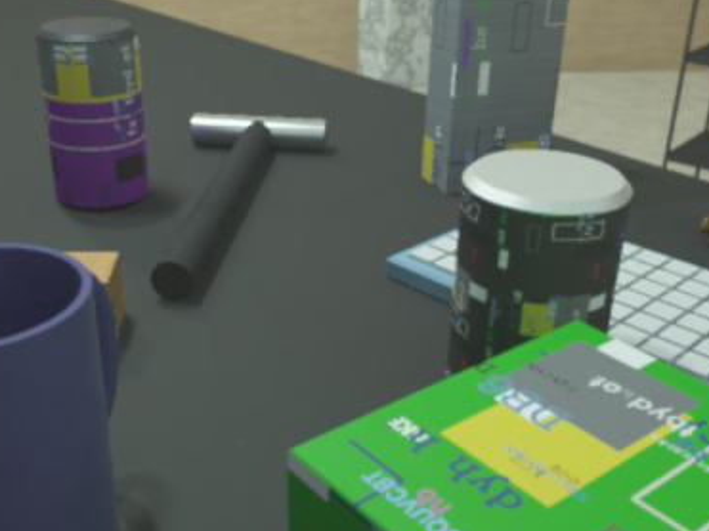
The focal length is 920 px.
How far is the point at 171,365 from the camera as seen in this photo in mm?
463

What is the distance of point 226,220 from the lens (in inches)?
23.53

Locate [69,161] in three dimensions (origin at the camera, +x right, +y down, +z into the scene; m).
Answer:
(-0.193, -0.070, 0.623)

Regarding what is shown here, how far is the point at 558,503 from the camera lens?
10.52 inches

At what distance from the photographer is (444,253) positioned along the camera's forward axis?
0.555 metres

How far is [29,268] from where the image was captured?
31.8cm

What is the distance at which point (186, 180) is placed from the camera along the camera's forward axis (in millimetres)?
702

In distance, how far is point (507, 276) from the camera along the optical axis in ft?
1.303

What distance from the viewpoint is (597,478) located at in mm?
278

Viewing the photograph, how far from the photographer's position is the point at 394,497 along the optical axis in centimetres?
26.7
